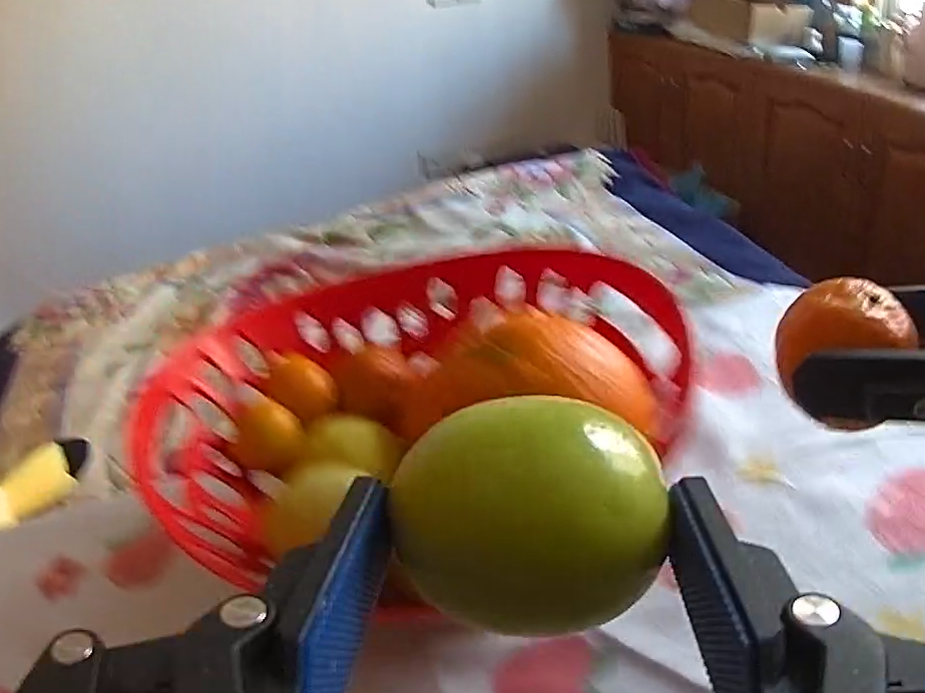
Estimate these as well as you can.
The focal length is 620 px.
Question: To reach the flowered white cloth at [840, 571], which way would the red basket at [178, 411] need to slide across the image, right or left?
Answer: right

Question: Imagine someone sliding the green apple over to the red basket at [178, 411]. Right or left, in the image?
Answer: left

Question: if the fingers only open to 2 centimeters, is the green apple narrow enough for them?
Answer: no

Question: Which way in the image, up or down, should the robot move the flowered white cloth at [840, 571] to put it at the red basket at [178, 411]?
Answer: up

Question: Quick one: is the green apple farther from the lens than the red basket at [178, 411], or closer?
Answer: closer

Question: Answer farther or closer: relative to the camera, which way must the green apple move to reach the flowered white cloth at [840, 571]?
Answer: farther

